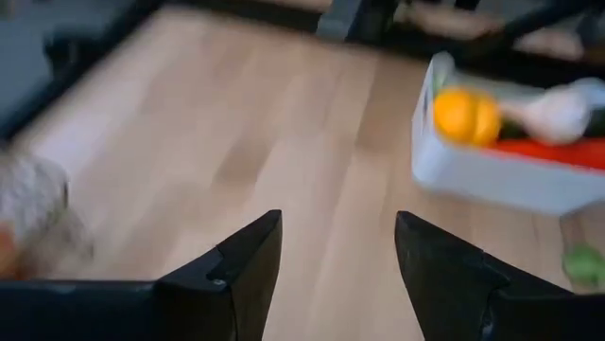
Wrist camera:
Hey, how wide's the yellow pepper?
Roughly 5.9 cm.
What's the depth of the yellow pepper in this frame?
Roughly 28.7 cm.
